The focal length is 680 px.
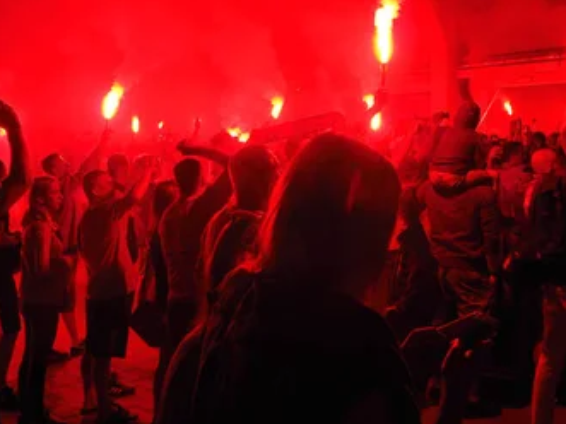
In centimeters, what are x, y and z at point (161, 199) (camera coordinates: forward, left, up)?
(520, 94, 10)

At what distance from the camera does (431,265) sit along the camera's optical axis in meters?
5.35

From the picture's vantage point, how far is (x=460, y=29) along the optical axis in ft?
64.0

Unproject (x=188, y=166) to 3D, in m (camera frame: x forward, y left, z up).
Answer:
(4.55, 0.63, 0.31)

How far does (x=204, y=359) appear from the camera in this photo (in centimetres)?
140

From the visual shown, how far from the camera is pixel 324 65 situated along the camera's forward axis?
2141cm

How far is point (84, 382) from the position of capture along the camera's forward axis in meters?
5.21

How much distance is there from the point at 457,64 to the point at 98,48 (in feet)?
33.9

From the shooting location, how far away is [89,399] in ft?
17.2

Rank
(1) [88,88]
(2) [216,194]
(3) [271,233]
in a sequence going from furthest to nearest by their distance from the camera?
(1) [88,88]
(2) [216,194]
(3) [271,233]

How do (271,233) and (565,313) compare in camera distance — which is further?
(565,313)

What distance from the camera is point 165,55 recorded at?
19359 millimetres

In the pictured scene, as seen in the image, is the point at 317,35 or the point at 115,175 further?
the point at 317,35

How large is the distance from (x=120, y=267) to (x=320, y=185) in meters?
3.92

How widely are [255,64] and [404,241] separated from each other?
52.7 feet

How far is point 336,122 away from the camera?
3628mm

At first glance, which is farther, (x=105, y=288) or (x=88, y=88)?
(x=88, y=88)

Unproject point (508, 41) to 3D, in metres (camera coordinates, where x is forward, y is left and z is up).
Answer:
(19.16, -6.29, 4.77)

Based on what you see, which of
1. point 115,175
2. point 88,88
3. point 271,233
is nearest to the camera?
point 271,233

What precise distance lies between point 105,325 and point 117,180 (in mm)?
1486

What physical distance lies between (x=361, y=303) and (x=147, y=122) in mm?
21393

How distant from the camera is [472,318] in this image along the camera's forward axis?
1604 millimetres

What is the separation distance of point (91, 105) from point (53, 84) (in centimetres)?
118
